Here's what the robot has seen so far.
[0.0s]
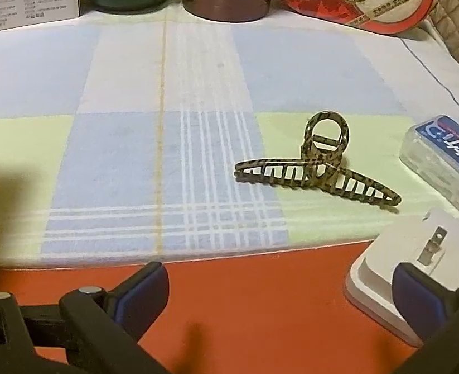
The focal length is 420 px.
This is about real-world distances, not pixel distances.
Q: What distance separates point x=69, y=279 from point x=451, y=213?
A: 10.2 inches
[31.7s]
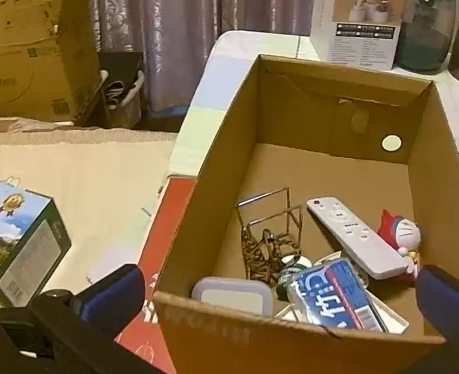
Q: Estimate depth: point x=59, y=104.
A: 44.6 inches
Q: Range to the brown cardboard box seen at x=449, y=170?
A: 13.6 inches
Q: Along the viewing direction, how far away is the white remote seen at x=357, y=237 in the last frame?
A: 15.2 inches
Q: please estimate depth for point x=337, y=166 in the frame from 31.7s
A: 20.4 inches
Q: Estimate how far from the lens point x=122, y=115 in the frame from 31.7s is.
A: 62.6 inches
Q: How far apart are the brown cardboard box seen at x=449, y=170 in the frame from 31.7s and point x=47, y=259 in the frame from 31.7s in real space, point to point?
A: 26.0 inches
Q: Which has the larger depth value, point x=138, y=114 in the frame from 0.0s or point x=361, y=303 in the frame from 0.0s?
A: point x=138, y=114 in the frame from 0.0s
